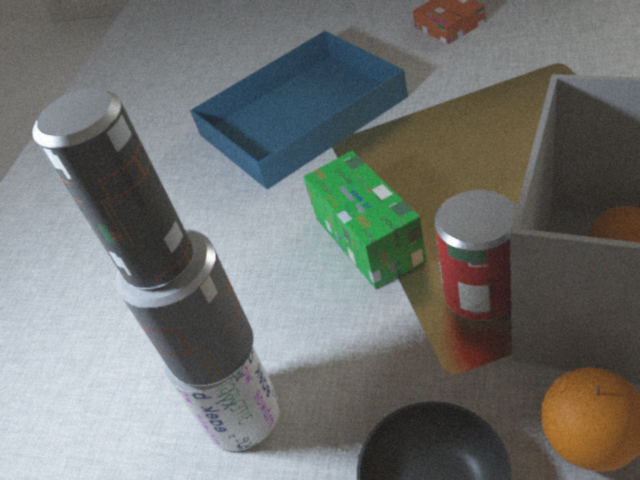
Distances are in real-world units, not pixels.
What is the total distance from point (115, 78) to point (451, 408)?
82.6 cm

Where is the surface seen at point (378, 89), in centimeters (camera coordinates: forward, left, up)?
(89.6, -7.6, 19.5)

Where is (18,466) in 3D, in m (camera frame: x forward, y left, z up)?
(0.663, 0.289, -0.217)

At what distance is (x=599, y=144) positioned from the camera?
25.94 inches

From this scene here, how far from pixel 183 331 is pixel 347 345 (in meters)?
0.23

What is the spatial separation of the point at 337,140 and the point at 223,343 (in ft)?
1.45

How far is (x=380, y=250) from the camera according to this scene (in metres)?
0.69

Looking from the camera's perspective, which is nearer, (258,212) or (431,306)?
(431,306)

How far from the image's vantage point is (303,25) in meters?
1.13

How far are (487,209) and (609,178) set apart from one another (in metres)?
0.16

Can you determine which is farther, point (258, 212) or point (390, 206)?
point (258, 212)

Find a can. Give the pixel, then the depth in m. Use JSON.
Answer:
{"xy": [115, 185], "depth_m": 0.408}

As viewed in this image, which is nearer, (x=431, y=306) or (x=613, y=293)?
(x=613, y=293)

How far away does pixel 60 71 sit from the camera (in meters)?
2.62

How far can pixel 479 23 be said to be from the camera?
3.336 feet

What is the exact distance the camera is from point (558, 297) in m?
0.54

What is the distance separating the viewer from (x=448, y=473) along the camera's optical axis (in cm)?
56.8

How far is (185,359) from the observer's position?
20.32 inches
